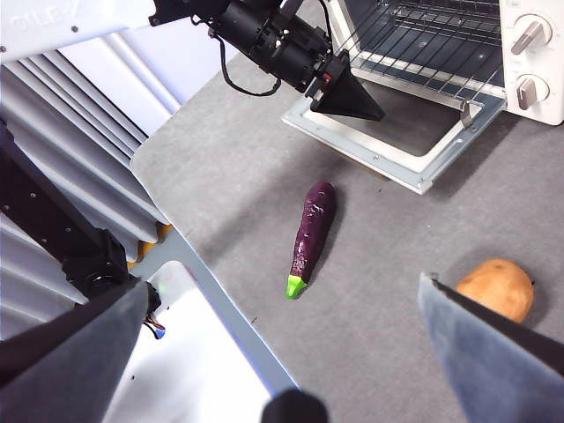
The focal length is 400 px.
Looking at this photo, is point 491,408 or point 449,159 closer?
point 491,408

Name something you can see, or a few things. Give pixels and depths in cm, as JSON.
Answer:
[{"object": "black cone", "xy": [357, 100], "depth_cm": 46.8}, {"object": "eggplant", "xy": [312, 225], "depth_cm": 53.4}]

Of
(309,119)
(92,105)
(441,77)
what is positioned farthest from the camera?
(92,105)

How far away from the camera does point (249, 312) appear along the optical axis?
545 mm

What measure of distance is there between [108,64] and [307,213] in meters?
1.20

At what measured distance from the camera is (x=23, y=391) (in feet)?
0.25

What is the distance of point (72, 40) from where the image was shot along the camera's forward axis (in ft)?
1.14

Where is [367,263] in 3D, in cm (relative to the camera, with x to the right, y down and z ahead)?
(10.0, 6.8, 50.8)

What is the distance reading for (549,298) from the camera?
397 millimetres

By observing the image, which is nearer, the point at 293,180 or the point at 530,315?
the point at 530,315

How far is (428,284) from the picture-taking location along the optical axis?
12.8cm

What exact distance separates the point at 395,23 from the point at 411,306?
18.44 inches

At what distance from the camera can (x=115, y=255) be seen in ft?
1.85

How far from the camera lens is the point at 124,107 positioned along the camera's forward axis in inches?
59.67

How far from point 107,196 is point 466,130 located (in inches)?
60.34

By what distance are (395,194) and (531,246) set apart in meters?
0.17

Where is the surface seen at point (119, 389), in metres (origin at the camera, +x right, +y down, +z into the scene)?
(-0.242, 0.257, 0.570)

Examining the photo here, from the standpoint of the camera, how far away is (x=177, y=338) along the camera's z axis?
1.880 ft
